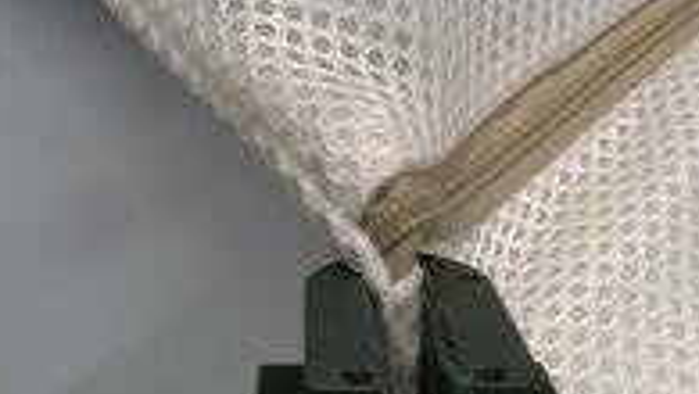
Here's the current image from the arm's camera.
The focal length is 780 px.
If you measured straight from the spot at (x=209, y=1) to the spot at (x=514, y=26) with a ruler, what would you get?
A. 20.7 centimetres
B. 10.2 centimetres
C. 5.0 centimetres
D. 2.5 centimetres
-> C
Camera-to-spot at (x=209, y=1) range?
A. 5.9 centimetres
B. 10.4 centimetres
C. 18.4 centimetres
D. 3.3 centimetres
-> B
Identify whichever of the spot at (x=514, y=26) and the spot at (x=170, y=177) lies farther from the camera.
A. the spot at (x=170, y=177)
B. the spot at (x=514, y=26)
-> A
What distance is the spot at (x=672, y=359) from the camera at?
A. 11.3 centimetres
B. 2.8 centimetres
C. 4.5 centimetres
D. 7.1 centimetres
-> A
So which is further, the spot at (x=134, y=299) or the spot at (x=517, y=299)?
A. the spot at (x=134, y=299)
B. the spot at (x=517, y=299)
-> A
